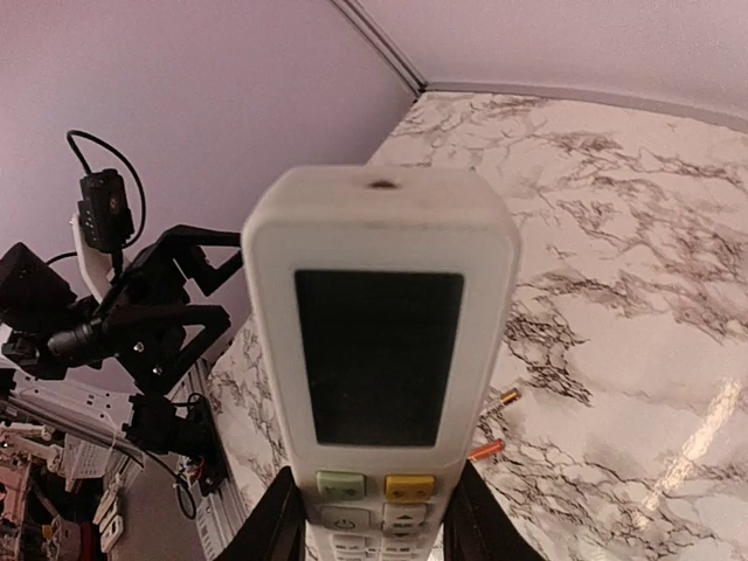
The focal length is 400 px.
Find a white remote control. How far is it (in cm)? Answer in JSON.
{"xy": [382, 268], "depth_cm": 5.0}
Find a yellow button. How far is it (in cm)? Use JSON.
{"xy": [406, 490], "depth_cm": 7.6}
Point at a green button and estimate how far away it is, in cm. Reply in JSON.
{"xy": [336, 485], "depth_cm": 7.7}
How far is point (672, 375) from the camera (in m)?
0.241
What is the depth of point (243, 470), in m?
0.519
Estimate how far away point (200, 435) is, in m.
0.589
